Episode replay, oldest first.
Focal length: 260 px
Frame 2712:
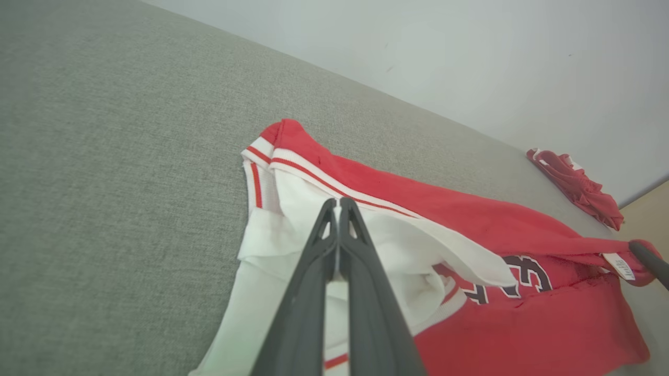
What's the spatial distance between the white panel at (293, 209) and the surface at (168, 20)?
29.9 centimetres
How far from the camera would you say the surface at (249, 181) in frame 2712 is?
17.4 centimetres
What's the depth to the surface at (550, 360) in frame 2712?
19.0 centimetres
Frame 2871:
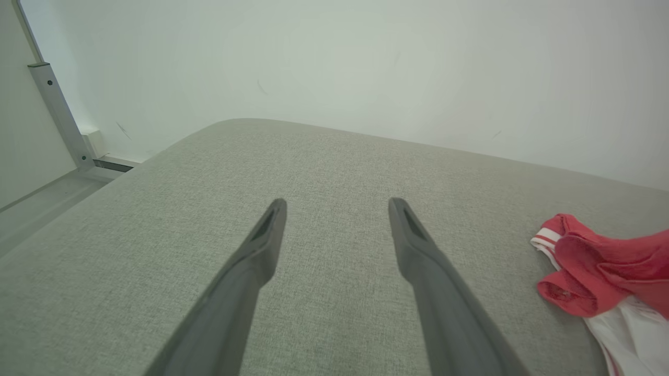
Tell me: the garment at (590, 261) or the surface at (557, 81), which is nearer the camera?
the garment at (590, 261)
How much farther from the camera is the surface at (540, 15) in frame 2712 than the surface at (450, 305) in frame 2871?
44.7 centimetres
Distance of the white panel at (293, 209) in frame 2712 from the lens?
16.1 centimetres
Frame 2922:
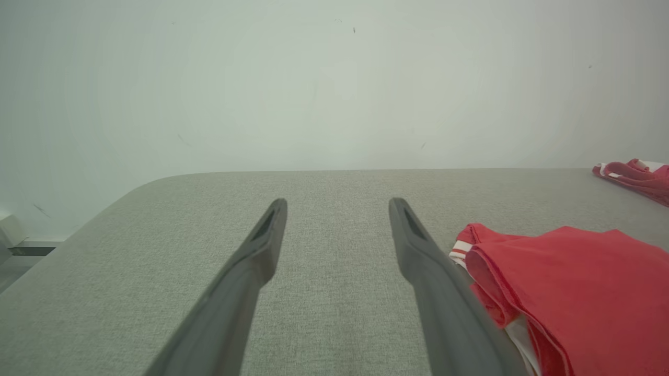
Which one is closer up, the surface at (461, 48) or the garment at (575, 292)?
the garment at (575, 292)
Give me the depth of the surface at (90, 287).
24.0 centimetres
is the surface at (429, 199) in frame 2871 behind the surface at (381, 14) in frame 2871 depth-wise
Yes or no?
no
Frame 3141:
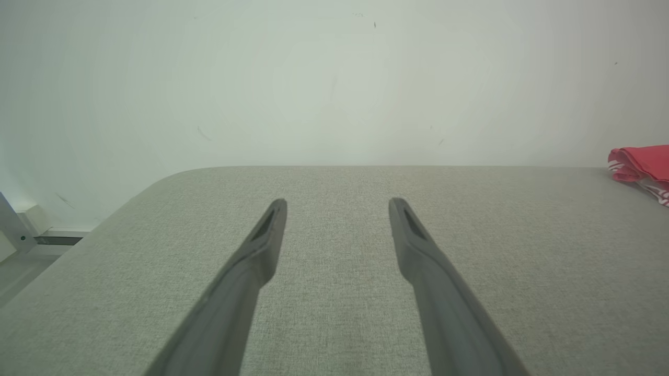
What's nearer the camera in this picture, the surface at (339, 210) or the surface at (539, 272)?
the surface at (539, 272)
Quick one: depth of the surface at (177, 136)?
61.5 centimetres
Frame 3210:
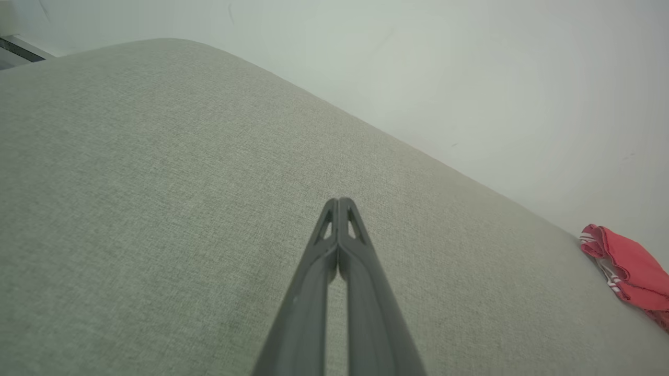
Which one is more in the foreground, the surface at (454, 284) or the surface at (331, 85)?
the surface at (454, 284)
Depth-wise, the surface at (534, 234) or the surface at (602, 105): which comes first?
the surface at (534, 234)
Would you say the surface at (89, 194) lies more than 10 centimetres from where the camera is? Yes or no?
yes
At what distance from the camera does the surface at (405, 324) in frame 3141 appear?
20.4 centimetres
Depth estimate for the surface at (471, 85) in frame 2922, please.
59.4 centimetres
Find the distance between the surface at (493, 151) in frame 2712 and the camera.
44.7 centimetres
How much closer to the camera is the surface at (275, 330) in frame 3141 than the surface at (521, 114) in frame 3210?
37.7 centimetres
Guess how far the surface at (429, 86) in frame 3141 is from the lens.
58.2 centimetres
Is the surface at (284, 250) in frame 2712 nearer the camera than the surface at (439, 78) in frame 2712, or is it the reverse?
the surface at (284, 250) in frame 2712
